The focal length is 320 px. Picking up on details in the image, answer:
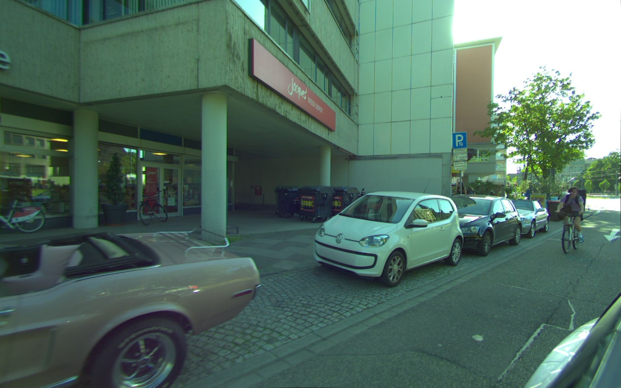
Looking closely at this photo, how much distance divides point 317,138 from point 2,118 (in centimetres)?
1053

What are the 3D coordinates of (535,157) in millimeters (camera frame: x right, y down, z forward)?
(24811, -3394, 34764)

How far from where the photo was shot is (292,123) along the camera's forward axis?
1162 cm

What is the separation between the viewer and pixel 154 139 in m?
13.0

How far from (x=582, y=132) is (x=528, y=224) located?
1114 inches

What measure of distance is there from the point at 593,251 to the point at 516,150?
30.3 m

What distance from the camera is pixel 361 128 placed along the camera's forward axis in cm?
2123

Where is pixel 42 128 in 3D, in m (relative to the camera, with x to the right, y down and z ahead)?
(-7.46, -1.69, 9.07)

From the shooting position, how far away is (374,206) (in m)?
6.05

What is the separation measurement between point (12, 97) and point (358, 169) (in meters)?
16.9

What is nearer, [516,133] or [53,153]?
[53,153]

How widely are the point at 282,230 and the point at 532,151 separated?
3535 cm

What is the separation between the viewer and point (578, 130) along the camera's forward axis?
3387 centimetres

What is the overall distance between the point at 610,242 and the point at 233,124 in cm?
1284

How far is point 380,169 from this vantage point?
20.4 meters

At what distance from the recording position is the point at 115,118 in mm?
10974

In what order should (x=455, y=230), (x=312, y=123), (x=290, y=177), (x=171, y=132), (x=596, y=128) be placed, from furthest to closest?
(x=596, y=128)
(x=290, y=177)
(x=171, y=132)
(x=312, y=123)
(x=455, y=230)

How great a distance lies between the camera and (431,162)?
19072 millimetres

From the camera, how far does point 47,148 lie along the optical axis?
933 centimetres

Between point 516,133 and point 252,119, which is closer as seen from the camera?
point 252,119

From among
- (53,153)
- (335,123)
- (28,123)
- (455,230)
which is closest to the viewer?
(455,230)

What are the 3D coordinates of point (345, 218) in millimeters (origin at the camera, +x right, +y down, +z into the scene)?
(716, 493, 5819)

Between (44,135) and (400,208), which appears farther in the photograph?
(44,135)
